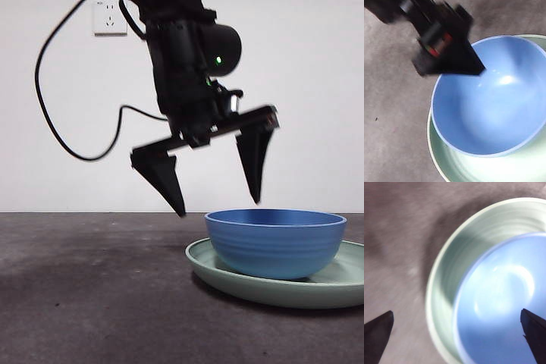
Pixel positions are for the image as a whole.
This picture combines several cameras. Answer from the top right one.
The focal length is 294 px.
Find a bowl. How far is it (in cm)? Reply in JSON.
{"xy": [494, 96], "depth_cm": 35.9}
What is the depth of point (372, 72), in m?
0.480
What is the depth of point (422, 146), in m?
0.394
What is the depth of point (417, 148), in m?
0.396
